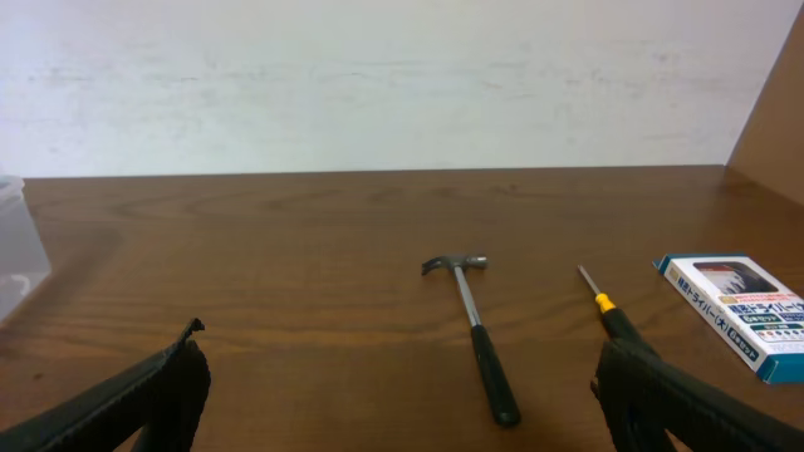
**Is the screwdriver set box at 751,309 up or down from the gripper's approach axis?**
Down.

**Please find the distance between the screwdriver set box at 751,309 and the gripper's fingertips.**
0.366 m.

